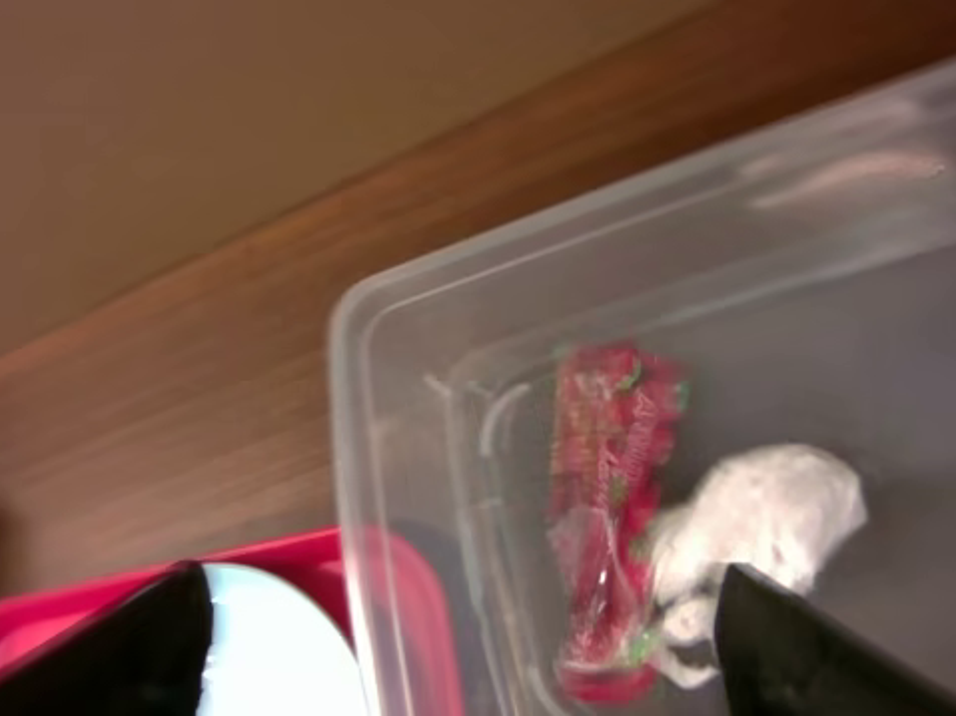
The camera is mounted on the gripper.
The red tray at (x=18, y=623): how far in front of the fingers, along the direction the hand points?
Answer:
About 187 mm.
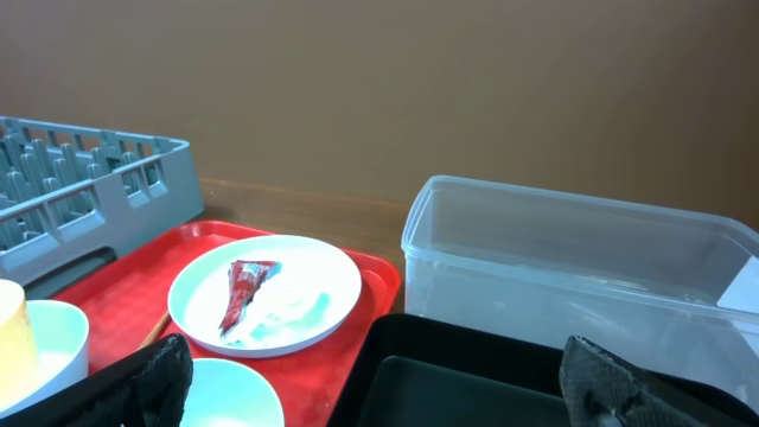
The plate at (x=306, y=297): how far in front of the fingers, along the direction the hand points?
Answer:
About 249 mm.
